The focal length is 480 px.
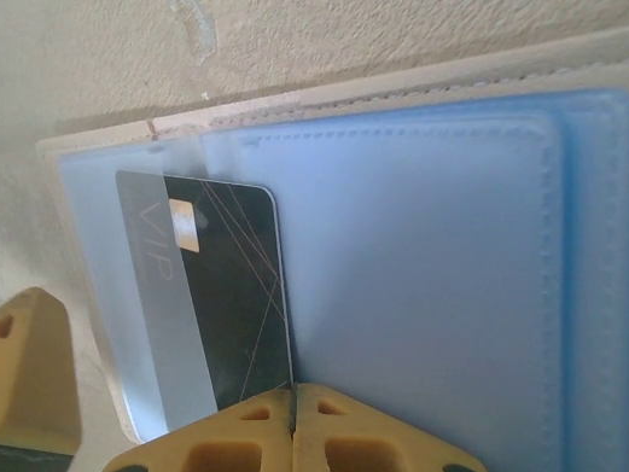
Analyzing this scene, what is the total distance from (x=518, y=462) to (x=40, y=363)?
101 mm

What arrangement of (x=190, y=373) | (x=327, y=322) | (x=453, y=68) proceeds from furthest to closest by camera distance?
(x=190, y=373) → (x=327, y=322) → (x=453, y=68)

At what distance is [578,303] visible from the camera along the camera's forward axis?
0.06 meters

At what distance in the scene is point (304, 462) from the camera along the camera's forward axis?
6.4 centimetres

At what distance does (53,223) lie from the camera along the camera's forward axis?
0.17m

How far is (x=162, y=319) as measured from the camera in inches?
4.82

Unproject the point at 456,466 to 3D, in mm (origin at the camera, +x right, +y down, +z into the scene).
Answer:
(19, 31, 64)

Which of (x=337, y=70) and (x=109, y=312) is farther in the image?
(x=109, y=312)

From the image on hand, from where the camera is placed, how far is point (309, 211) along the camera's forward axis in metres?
0.08

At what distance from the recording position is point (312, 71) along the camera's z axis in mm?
77

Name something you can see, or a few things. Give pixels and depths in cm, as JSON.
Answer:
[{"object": "dark grey credit card", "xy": [229, 301], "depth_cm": 10.0}]

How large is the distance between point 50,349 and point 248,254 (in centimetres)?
6.1

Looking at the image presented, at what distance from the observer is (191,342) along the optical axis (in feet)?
0.38

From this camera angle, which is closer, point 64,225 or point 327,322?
point 327,322

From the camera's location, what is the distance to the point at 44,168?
15.7 cm

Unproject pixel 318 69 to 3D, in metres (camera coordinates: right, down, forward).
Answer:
(0.001, -0.027, 0.076)

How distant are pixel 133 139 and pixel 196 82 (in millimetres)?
29

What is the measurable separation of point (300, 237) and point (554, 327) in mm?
42
